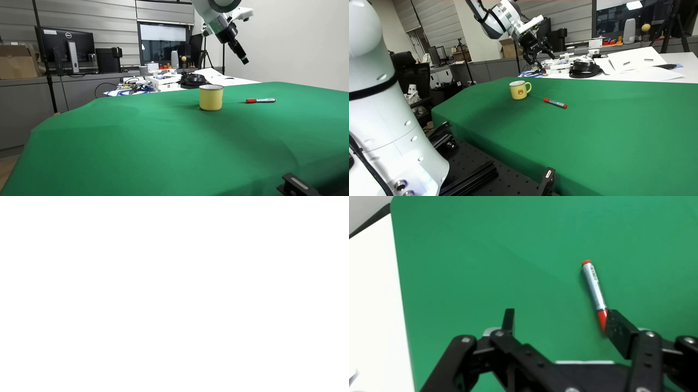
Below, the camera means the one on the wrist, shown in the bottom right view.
In this image, the surface at (434,226) is behind the red-capped marker seen at (595,287) by roughly 18cm.
In this image, the surface at (495,275) is behind the surface at (654,311) by roughly 11cm.
In this image, the surface at (675,370) is behind the surface at (584,368) by roughly 2cm.
In this image, the surface at (439,312) is behind the surface at (589,253) by roughly 7cm.
The real-world distance between the surface at (654,311) and the red-capped marker seen at (595,287) is approximately 9cm.
The actual distance between the surface at (495,275) and the surface at (589,253) is close to 19cm.
